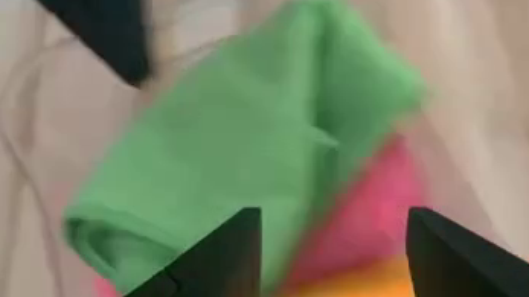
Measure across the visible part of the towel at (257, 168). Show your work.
Physical size ≈ 8.2 cm
Edges: (169, 89), (314, 219)
Size in pixels = sqrt((314 - 169)^2 + (219 - 89)^2) = 195 px
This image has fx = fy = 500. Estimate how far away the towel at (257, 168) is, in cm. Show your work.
Depth = focal length * physical size / size in pixels = 500 * 8.2 / 195 = 21.0 cm
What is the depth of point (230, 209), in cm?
18.5
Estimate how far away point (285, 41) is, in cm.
20.8
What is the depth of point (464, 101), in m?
0.32
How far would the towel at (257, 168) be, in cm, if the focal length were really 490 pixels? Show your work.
Depth = focal length * physical size / size in pixels = 490 * 8.2 / 195 = 20.6 cm
